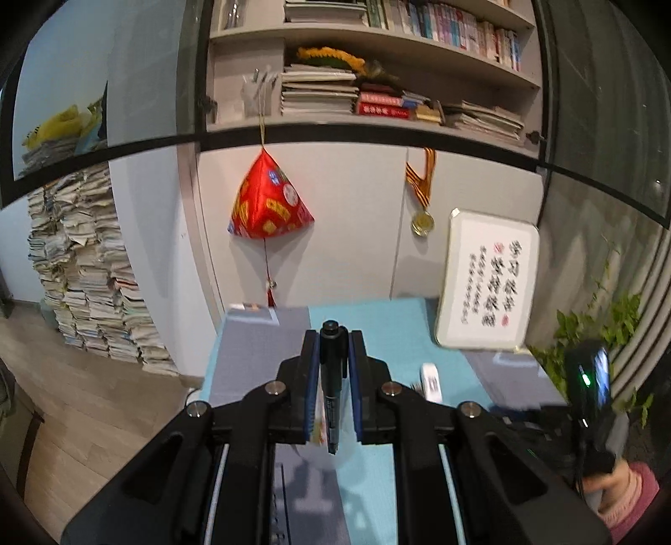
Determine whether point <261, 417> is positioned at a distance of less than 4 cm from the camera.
no

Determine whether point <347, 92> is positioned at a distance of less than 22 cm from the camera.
no

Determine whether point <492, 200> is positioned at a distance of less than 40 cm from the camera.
no

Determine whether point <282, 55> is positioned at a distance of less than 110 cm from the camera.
yes

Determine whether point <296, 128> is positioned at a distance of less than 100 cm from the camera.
yes

